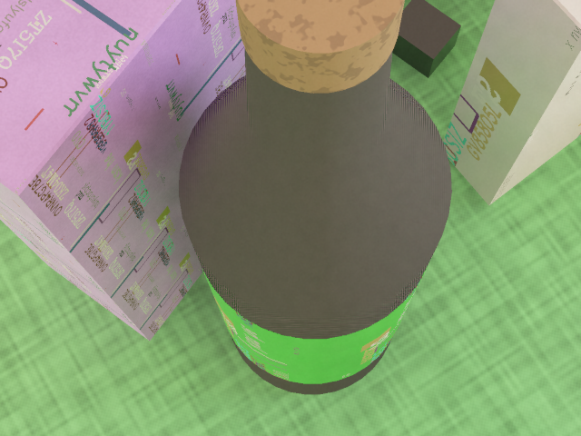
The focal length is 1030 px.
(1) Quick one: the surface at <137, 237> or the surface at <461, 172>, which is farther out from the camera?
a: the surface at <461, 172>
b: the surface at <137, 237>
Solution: a
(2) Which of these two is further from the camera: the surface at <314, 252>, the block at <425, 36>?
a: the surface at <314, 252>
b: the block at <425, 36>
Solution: b
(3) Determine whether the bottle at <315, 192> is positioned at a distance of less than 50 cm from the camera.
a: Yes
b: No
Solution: a
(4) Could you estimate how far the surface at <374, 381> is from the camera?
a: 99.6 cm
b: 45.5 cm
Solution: b
